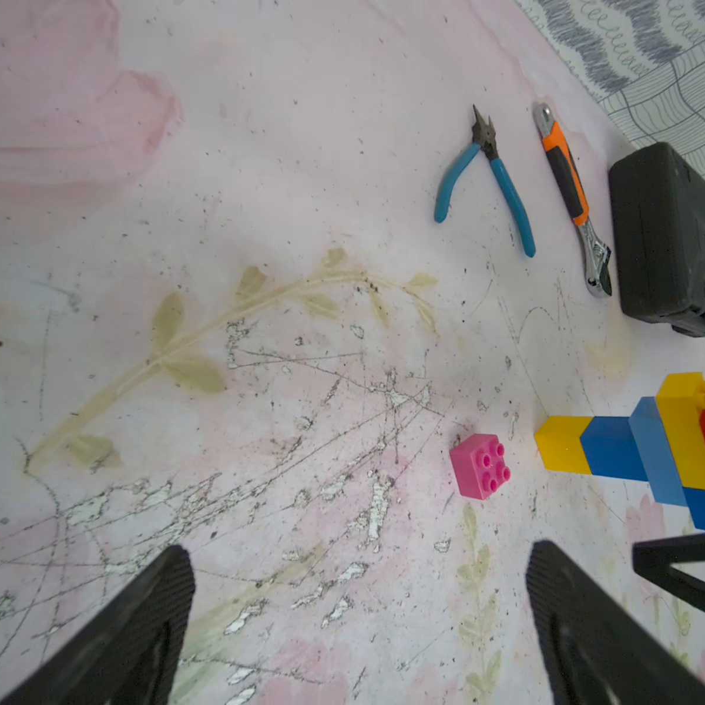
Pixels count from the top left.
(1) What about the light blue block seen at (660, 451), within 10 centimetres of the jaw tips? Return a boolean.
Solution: false
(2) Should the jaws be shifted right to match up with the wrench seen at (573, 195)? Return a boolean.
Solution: true
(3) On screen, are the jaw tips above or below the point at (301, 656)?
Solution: above
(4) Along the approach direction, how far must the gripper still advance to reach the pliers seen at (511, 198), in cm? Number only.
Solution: 30.9
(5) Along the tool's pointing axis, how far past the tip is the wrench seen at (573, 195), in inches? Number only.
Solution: 14.6
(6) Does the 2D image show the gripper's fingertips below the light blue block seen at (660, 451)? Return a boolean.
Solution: true
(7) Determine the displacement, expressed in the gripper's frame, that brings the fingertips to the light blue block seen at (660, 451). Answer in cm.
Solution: right 20.3, down 9.4, forward 14.5
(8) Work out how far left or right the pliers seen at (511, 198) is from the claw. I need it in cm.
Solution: right 13.6
